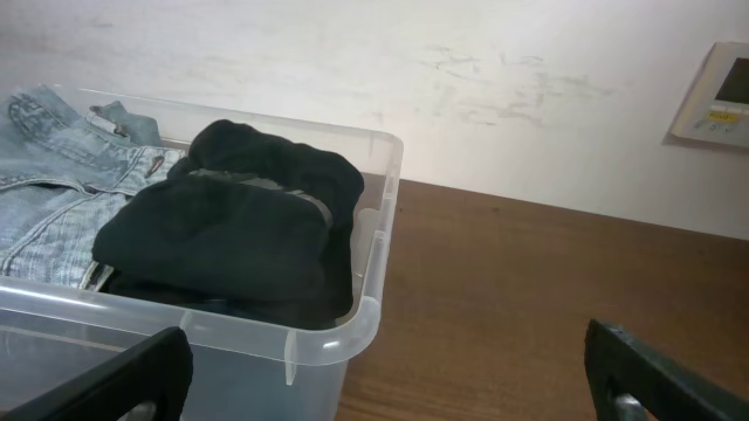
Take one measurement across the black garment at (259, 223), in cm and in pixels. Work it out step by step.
Physical size ~ 12.5 cm
Opposite edges: (133, 201), (349, 239)
Apparent size = sqrt((349 - 133)**2 + (239 - 201)**2) = 219 px
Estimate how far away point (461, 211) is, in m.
0.560
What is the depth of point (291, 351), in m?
0.146
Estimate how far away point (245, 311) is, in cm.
18.9
